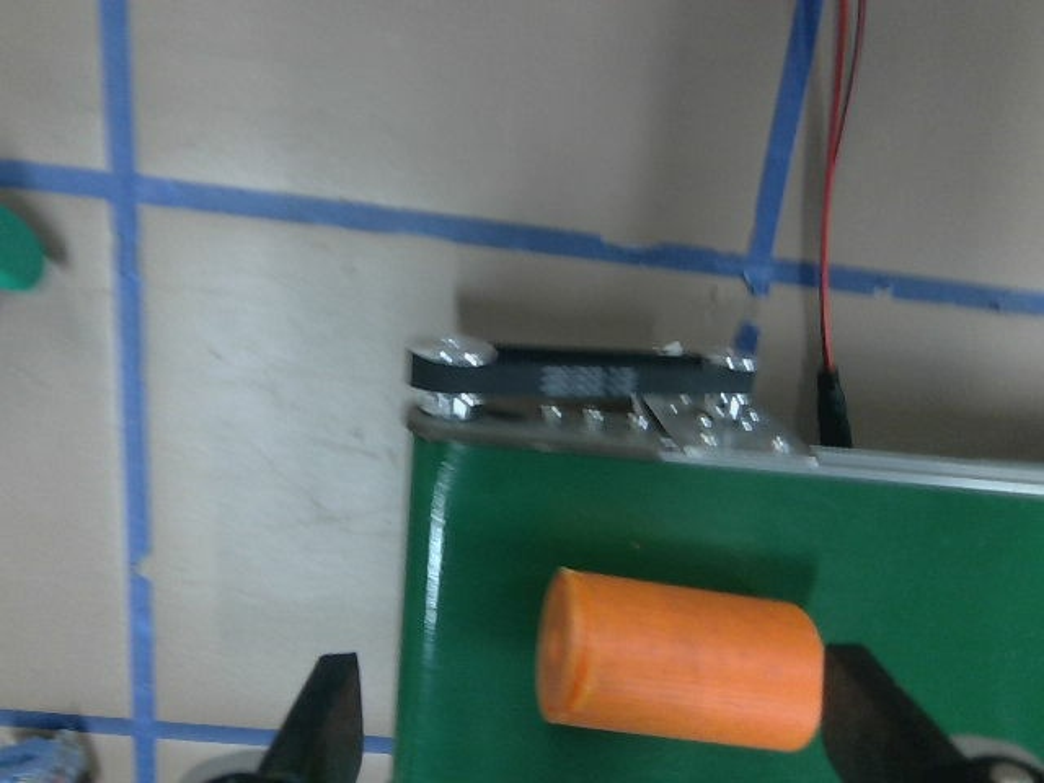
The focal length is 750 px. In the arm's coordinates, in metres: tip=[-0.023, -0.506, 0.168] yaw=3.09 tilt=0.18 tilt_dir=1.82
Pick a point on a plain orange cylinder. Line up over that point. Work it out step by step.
Plain orange cylinder: at (654, 659)
Where the gripper would land: (545, 476)
Gap right in the picture ≈ 0.033 m
Gap up in the picture ≈ -0.050 m
Picture right, in the arm's axes = (cos(yaw), sin(yaw)) = (cos(3.09), sin(3.09)) = (-0.999, 0.052)
Picture up, in the arm's axes = (-sin(yaw), cos(yaw)) = (-0.052, -0.999)
Move = gap right × picture right + gap up × picture up = 0.033 × (-0.999, 0.052) + (-0.050) × (-0.052, -0.999) = (-0.030, 0.052) m
Target = tip + move = (-0.023, -0.506) + (-0.030, 0.052) = (-0.053, -0.454) m
Length of the move = √((-0.030)² + 0.052²) = 0.060 m
Lined up before the move (within 0.02 m)? 0.060 ≥ 0.02, so no
